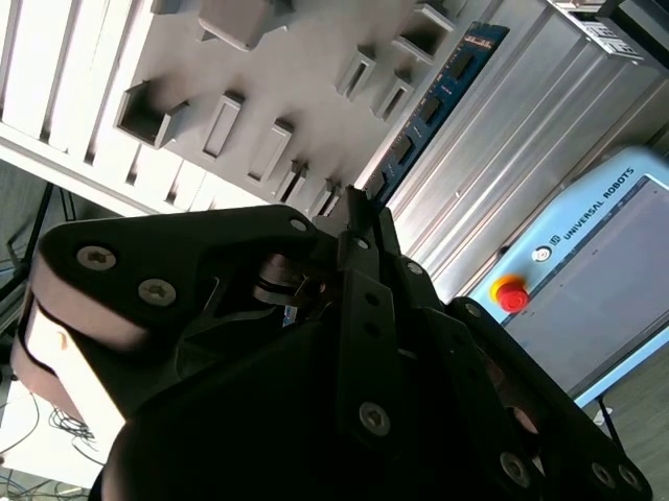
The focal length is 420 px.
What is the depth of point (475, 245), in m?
0.429
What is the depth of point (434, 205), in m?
0.407
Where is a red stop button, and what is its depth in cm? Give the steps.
Pixel: (512, 296)
Endpoints: (506, 284), (519, 311)
Size in the image = √((519 - 506)² + (311 - 284)²) = 30 px
True size ≈ 3.0 cm
Distance = focal length × true size / size in the image = 420 × 3.0 / 30 = 42.0 cm
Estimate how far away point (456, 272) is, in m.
0.447
